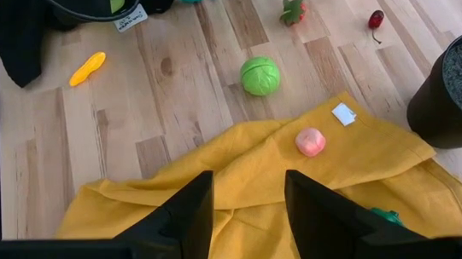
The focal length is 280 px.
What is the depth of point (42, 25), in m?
0.408
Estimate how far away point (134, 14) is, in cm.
42.9
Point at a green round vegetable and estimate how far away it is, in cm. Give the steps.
Pixel: (260, 73)
Edge pixels: (241, 79), (279, 73)
Apparent size = √((279 - 241)² + (79 - 73)²) = 38 px
True size ≈ 4.9 cm
Distance = focal length · true size / apparent size = 280 · 4.9 / 38 = 36.1 cm
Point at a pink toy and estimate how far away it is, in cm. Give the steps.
Pixel: (309, 139)
Edge pixels: (300, 131), (320, 151)
Apparent size = √((320 - 300)² + (151 - 131)²) = 28 px
True size ≈ 3.1 cm
Distance = focal length · true size / apparent size = 280 · 3.1 / 28 = 31.0 cm
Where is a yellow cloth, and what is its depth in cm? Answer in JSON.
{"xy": [373, 164], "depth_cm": 30.8}
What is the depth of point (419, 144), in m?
0.300
